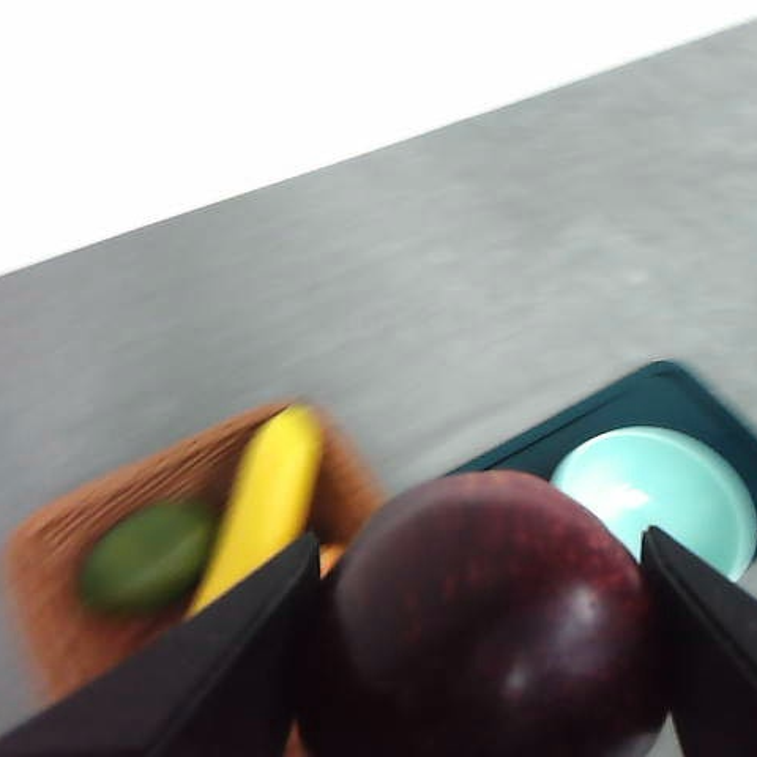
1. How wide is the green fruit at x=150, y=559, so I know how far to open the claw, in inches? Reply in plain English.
For the green fruit at x=150, y=559, the width is 2.2 inches.
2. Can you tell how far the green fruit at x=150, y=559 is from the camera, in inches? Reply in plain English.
The green fruit at x=150, y=559 has a depth from the camera of 15.8 inches.
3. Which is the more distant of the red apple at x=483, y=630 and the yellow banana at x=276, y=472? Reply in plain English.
Between the red apple at x=483, y=630 and the yellow banana at x=276, y=472, the greater distance from the camera belongs to the yellow banana.
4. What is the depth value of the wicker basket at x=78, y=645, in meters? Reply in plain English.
In camera coordinates, the wicker basket at x=78, y=645 has a depth of 0.388 meters.
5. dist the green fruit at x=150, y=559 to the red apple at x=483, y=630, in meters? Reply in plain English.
In the real scene, the green fruit at x=150, y=559 and the red apple at x=483, y=630 are separated by 0.373 meters, point to point.
